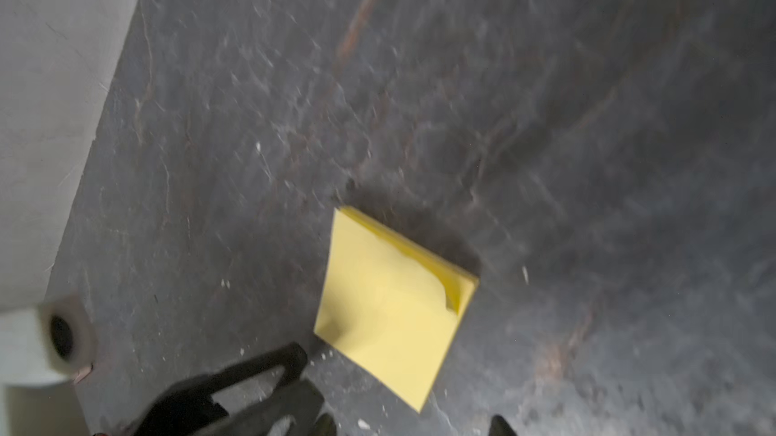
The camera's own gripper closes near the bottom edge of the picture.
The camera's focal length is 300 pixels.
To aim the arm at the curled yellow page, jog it 1 centimeter to the left and 0 centimeters up.
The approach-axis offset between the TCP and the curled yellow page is 7 centimeters.
